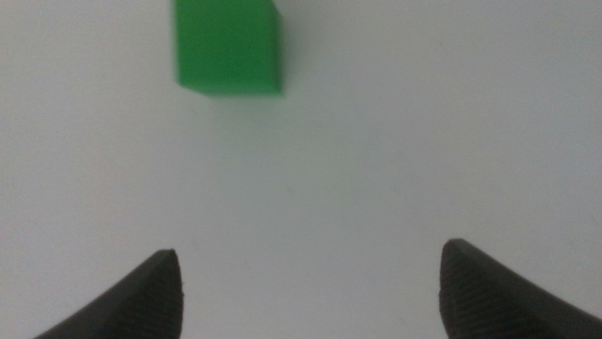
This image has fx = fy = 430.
Operator: Please tell me the depth of the cube seen at (228,45) as seen from the camera. Use mm. Tell me briefly.
Robot: About 207 mm from the camera.
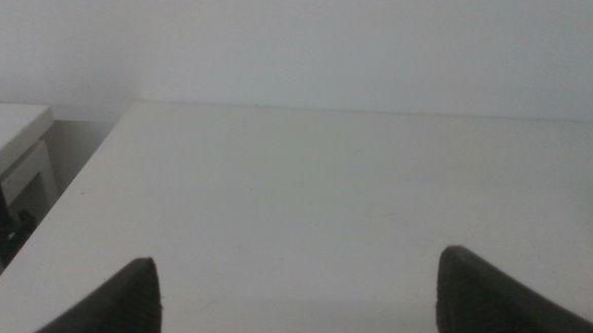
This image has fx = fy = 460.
Operator: Please tell me the depth of pixel (443,298) as seen from the camera. Use mm. Tell me briefly.
Robot: About 114 mm from the camera.
